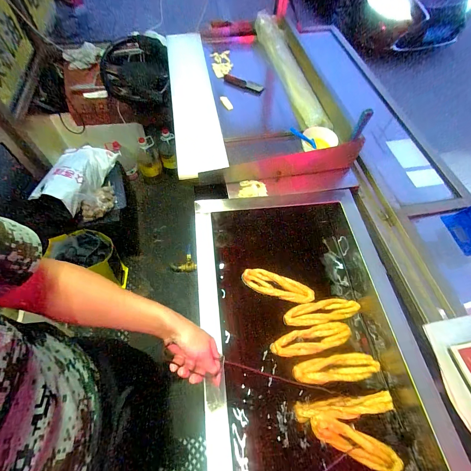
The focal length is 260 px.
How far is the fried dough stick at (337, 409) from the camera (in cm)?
66.5
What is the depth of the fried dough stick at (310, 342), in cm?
75.7
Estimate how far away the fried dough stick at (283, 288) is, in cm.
84.0
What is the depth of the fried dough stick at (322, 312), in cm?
79.2
